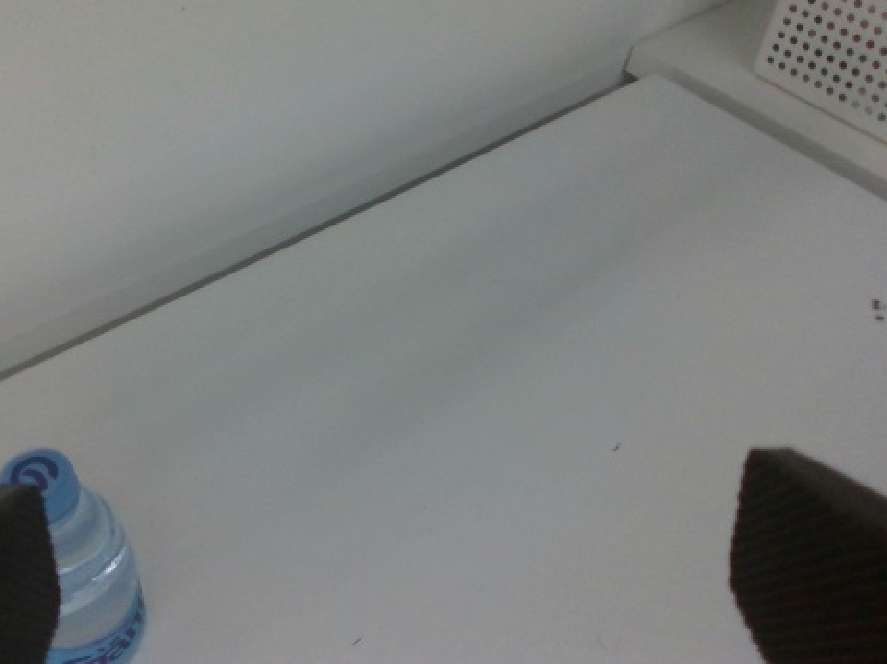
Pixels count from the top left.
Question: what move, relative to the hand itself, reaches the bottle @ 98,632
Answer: left by 13.7 centimetres; down by 23.9 centimetres; forward by 26.2 centimetres

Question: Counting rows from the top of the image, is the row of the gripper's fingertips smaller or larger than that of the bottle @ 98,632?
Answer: smaller

